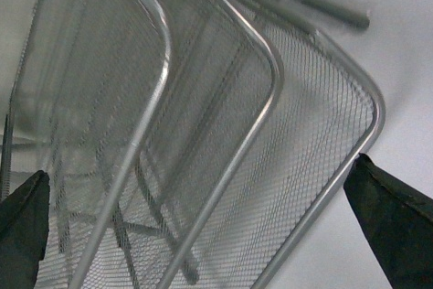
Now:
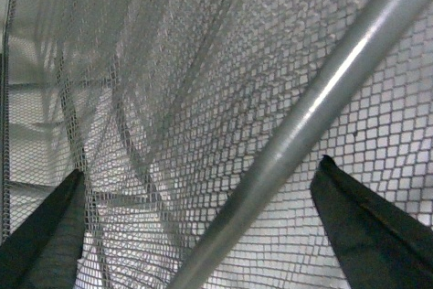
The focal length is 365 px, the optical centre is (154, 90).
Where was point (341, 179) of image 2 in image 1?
on the gripper
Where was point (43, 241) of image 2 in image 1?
on the gripper
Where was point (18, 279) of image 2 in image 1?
on the gripper
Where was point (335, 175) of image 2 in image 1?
on the gripper
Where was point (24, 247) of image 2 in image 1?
on the gripper
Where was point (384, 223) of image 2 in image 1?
on the gripper
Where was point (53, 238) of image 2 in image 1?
on the gripper
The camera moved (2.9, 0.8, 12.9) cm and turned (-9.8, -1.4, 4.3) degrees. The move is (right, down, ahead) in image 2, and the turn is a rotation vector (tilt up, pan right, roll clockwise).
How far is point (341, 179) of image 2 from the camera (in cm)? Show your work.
In image 1: it moves with the camera, so can't triangulate
Estimated depth: about 9.0 cm
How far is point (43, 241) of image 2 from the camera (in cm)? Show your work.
In image 1: it moves with the camera, so can't triangulate
Estimated depth: about 7.6 cm
